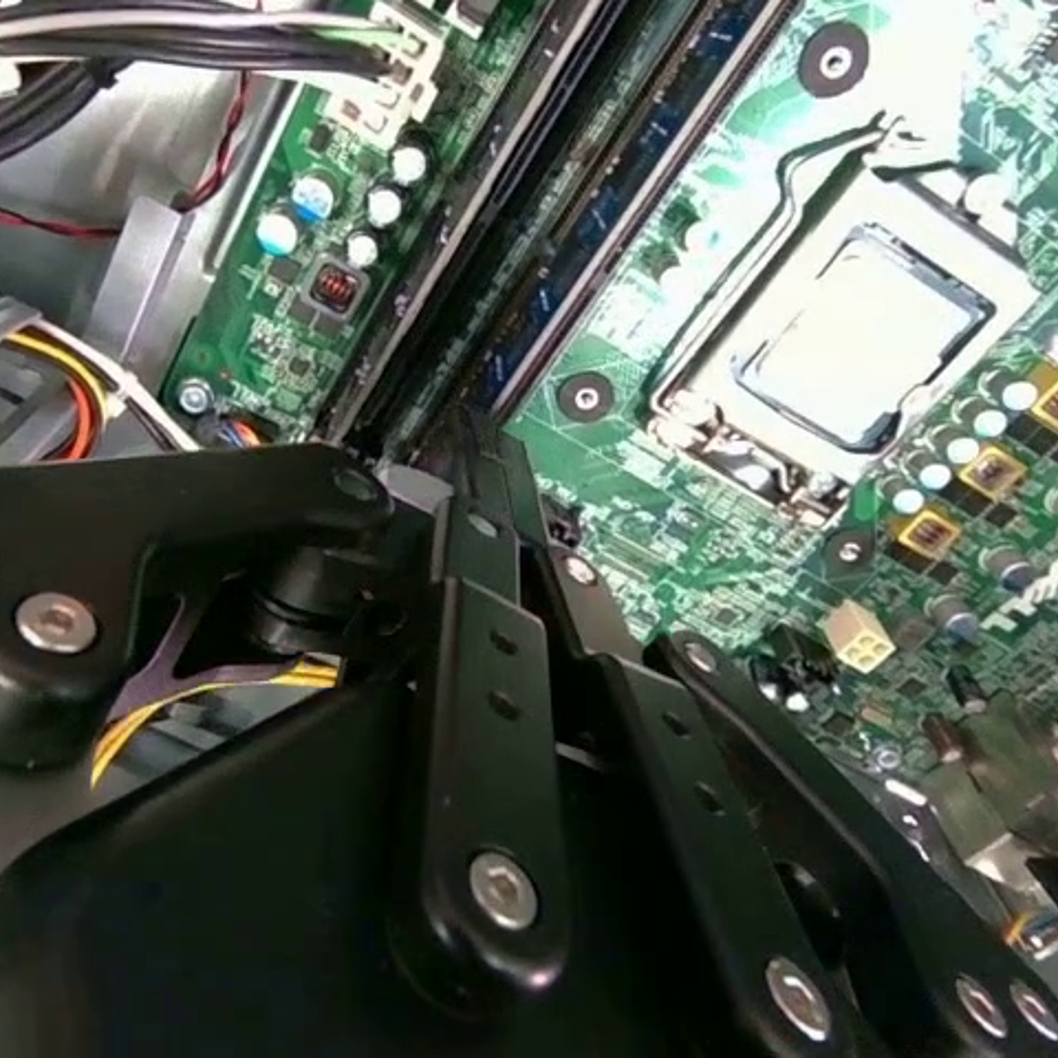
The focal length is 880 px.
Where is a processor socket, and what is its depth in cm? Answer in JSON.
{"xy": [873, 292], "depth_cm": 16.9}
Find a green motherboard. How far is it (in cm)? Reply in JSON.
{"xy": [818, 419], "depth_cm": 18.3}
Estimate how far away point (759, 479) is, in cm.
19.5
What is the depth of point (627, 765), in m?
0.09
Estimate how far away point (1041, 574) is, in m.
0.20
